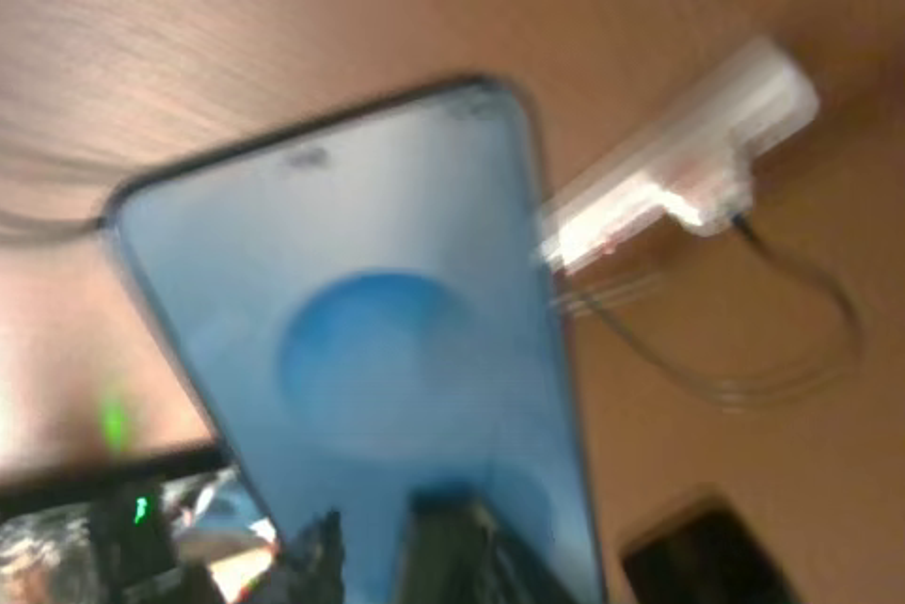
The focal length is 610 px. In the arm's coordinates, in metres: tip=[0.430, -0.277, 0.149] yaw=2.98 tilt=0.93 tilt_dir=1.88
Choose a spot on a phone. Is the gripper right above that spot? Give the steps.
Phone: pixel (322, 388)
Where the gripper would land: (358, 451)
Error right in the image ≈ 0.000 m
Error up in the image ≈ 0.004 m
Image right, in the arm's axes = (cos(yaw), sin(yaw)) = (cos(2.98), sin(2.98)) = (-0.987, 0.161)
Image up, in the arm's axes = (-sin(yaw), cos(yaw)) = (-0.161, -0.987)
Move = error right × image right + error up × image up = 0.000 × (-0.987, 0.161) + 0.004 × (-0.161, -0.987) = (-0.001, -0.004) m
Goal = tip + move = (0.430, -0.277) + (-0.001, -0.004) = (0.429, -0.281) m
Distance to move = √((-0.001)² + (-0.004)²) = 0.004 m
Lined up (within 0.02 m)? 0.004 < 0.02, so yes
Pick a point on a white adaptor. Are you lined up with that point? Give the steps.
White adaptor: pixel (674, 172)
Where the gripper would land: (358, 451)
Error right in the image ≈ 0.262 m
Error up in the image ≈ -0.243 m (measured parallel to the ground, though from here the point appears above the landing spot)
Image right, in the arm's axes = (cos(yaw), sin(yaw)) = (cos(2.98), sin(2.98)) = (-0.987, 0.161)
Image up, in the arm's axes = (-sin(yaw), cos(yaw)) = (-0.161, -0.987)
Move = error right × image right + error up × image up = 0.262 × (-0.987, 0.161) + (-0.243) × (-0.161, -0.987) = (-0.219, 0.282) m
Goal = tip + move = (0.430, -0.277) + (-0.219, 0.282) = (0.211, 0.005) m
Distance to move = √((-0.219)² + 0.282²) = 0.357 m
Lined up (within 0.02 m)? 0.357 ≥ 0.02, so no
